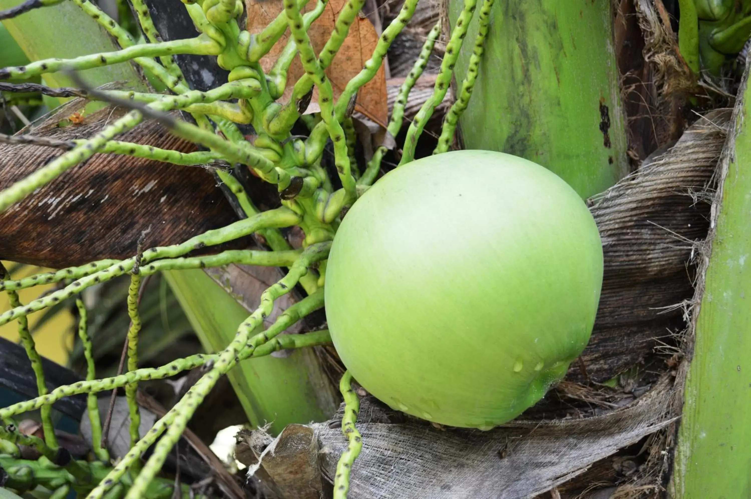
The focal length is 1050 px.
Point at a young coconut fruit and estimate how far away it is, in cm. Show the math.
Position in the image: (465, 287)
Edges: (359, 382), (571, 188)
Span in pixels = √((571 - 359)² + (382 - 188)²) = 287 px
Actual span ≈ 19.0 cm
Depth = focal length × actual span / span in pixels = 1050 × 19.0 / 287 = 69.5 cm
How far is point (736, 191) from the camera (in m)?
0.756
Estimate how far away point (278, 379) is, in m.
0.933
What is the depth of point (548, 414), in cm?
81.7
